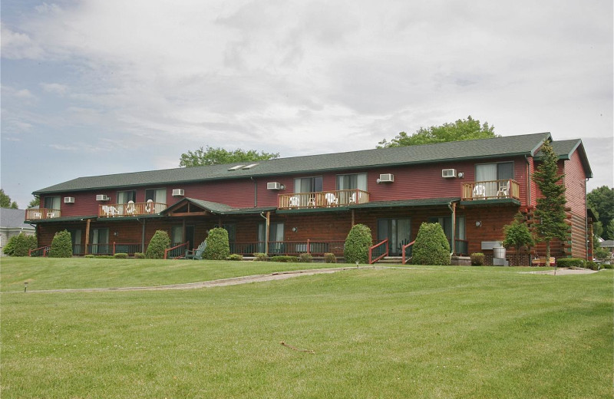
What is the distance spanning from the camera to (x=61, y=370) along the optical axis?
6816 millimetres

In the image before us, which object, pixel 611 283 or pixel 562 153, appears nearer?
pixel 611 283

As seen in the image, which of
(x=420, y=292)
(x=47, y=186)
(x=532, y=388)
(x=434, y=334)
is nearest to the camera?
(x=532, y=388)

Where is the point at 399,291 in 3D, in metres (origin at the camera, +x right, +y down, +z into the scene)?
(2.50, 2.48, 14.68)

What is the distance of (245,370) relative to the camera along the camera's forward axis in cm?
689

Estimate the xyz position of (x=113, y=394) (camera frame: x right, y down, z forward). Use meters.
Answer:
(-2.15, 2.18, 6.05)

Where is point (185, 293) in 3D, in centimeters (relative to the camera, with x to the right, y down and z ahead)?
(-347, 268, 1549)

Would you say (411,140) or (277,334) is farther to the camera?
(411,140)

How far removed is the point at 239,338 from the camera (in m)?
8.57

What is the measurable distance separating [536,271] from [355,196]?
1167 centimetres

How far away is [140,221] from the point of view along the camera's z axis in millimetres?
36250

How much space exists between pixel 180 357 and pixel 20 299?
8593 mm

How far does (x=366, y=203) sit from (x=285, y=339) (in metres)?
20.8

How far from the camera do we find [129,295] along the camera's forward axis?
49.7 feet

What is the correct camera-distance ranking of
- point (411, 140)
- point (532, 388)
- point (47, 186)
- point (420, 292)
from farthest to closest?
1. point (411, 140)
2. point (47, 186)
3. point (420, 292)
4. point (532, 388)

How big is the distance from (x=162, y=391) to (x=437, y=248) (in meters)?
18.7

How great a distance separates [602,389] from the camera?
6309 millimetres

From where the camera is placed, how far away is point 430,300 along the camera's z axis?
1238cm

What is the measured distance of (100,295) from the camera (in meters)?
15.2

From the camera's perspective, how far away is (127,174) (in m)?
42.8

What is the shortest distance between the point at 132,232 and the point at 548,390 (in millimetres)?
34428

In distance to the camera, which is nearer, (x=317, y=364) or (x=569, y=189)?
(x=317, y=364)

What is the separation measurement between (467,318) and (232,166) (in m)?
30.0
